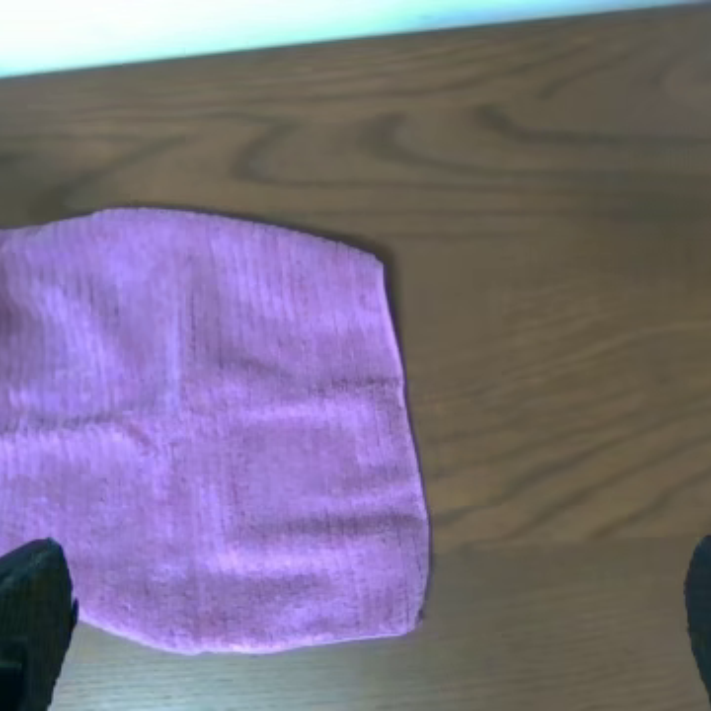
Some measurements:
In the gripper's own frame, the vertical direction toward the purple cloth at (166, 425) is down.
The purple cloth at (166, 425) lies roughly 13 inches from the fingertips.
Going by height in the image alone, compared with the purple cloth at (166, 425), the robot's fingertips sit lower.
